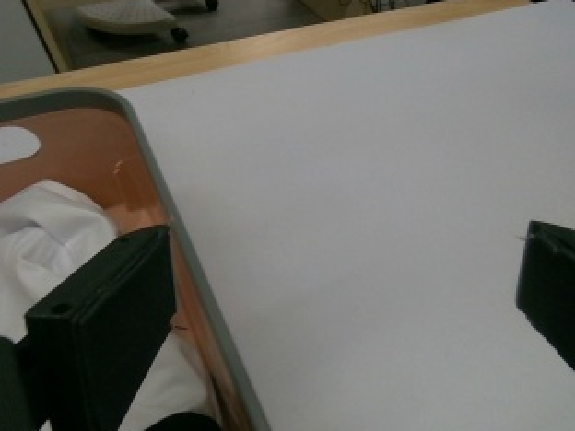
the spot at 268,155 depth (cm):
33.1
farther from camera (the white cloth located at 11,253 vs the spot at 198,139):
spot at 198,139
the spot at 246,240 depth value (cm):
27.3
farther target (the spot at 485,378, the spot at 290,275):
spot at 290,275
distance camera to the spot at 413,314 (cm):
23.8
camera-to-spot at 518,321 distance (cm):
23.4
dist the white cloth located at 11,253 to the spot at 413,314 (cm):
21.6
